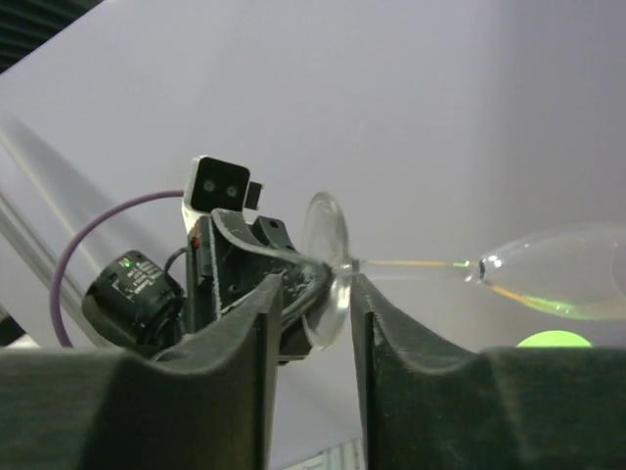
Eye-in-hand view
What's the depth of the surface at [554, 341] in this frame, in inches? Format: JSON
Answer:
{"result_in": 14.5}
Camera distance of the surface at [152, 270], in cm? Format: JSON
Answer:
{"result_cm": 30.0}
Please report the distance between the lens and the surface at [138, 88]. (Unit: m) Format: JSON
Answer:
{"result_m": 0.612}
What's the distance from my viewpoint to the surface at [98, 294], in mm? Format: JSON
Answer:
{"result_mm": 285}
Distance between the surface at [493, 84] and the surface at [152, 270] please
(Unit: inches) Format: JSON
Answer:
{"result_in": 21.4}
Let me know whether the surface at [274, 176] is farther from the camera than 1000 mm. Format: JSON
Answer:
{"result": false}
